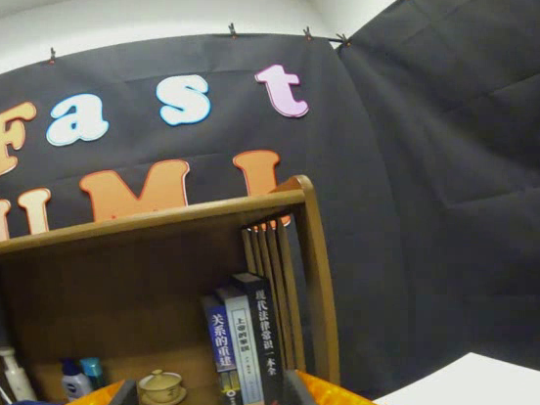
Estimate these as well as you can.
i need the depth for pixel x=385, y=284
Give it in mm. About 1205 millimetres.
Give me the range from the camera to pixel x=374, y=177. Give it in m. About 1.311 metres.
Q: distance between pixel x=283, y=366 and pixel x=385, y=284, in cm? About 85.5 centimetres.
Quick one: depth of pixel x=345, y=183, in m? About 1.260 metres.
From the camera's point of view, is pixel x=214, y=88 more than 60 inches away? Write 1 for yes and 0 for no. 0
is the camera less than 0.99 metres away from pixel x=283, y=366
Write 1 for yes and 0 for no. 1
